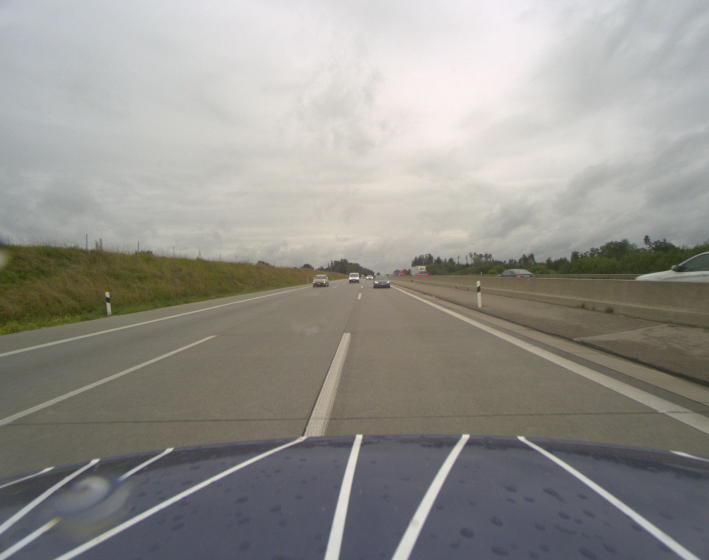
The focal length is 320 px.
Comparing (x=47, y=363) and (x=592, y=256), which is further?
(x=592, y=256)

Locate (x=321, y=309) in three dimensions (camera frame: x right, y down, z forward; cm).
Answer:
(-161, 141, 1528)

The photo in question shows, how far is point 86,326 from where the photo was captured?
38.7 ft

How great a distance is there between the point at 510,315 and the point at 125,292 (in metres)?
21.9

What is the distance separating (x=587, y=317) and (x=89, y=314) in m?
18.8

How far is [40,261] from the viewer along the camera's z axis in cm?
1808

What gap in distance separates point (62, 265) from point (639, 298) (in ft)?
87.9

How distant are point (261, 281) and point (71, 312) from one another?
99.9 ft

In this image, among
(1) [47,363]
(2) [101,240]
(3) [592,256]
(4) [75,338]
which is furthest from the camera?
(3) [592,256]

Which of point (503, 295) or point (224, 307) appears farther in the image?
point (224, 307)

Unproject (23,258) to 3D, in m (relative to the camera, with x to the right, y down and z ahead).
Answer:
(-17.68, -1.17, 17.13)

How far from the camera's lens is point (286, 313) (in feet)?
46.2

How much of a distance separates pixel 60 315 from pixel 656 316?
22.1 m

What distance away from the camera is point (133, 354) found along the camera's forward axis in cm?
731

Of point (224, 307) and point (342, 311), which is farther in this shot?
point (224, 307)

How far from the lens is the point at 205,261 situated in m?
36.6

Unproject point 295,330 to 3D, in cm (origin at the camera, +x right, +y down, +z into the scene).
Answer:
(-179, 153, 963)

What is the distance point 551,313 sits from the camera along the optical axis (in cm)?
1017

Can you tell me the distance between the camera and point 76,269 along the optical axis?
19.0m

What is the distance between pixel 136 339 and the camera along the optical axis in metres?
9.07

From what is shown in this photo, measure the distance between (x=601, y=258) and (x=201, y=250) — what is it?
7277cm

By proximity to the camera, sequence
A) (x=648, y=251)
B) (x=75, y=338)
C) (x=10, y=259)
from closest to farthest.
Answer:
1. (x=75, y=338)
2. (x=10, y=259)
3. (x=648, y=251)

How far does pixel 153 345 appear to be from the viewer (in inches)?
322
